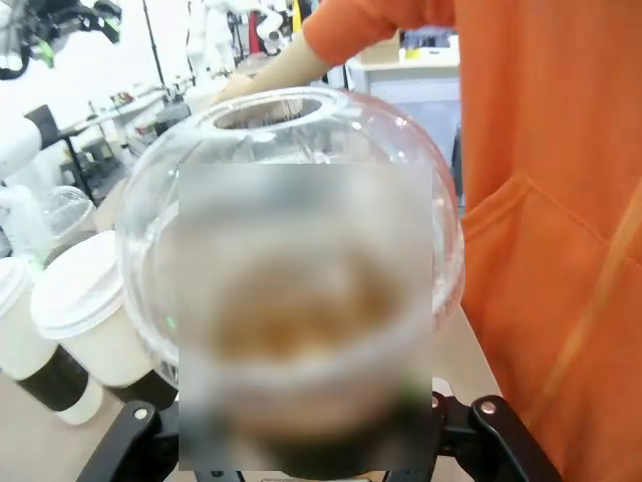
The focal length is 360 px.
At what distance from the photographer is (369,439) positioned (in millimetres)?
81

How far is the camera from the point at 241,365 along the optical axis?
8.1 centimetres

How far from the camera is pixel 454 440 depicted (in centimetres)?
9.2

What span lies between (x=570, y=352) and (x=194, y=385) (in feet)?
0.862

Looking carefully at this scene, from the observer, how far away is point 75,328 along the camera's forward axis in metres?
0.169

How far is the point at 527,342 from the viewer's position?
268 millimetres

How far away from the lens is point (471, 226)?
0.319 m

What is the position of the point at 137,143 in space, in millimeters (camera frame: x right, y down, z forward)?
(-1573, -921, 2740)

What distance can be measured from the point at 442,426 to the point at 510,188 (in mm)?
242

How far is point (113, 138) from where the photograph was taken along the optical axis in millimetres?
3639

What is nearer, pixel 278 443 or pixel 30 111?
pixel 278 443

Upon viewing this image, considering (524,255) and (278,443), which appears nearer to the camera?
(278,443)

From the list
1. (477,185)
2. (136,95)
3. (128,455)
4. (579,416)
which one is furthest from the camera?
(136,95)

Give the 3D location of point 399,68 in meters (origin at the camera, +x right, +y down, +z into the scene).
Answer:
(0.361, -0.846, 1.518)

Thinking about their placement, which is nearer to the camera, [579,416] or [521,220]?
[579,416]

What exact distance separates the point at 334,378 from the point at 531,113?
0.252 meters

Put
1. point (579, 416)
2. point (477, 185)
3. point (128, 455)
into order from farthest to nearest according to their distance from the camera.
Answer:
point (477, 185) → point (579, 416) → point (128, 455)

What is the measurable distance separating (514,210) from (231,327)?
0.890 feet

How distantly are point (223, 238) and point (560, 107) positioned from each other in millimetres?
239

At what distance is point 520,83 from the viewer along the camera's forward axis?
229mm

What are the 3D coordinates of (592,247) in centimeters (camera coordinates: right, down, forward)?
(18.3, -0.2, 19.8)

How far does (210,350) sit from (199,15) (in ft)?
7.953

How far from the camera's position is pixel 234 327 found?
8.1 cm
